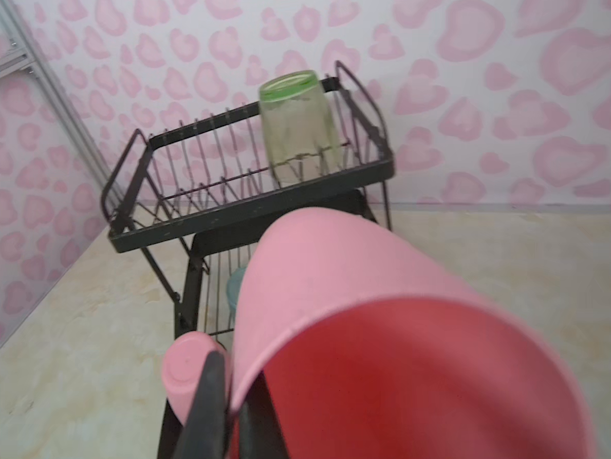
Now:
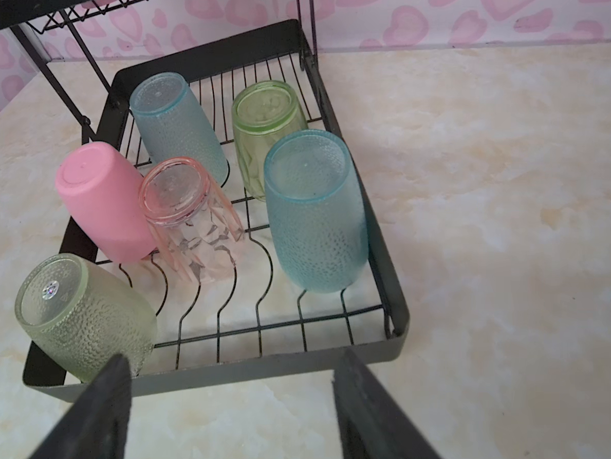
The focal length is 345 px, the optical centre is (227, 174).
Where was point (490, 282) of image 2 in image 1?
out of view
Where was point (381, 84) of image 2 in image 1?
[448, 248]
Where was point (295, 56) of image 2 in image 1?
[357, 214]
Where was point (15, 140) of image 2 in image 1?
[97, 285]
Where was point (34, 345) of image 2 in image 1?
out of view
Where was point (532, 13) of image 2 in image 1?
[590, 182]
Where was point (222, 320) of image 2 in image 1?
out of view
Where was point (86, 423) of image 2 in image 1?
on the gripper
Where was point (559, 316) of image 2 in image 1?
out of view
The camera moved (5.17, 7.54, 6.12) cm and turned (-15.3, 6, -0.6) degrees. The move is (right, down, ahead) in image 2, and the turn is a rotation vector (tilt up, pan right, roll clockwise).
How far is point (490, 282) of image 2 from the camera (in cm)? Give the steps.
Match in image 1: out of view, so can't triangulate
Estimated depth: about 28.4 cm
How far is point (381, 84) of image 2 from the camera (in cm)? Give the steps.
Match in image 1: (448, 248)
Lens distortion: small, but non-square pixels can throw off triangulation
Estimated depth: about 45.8 cm
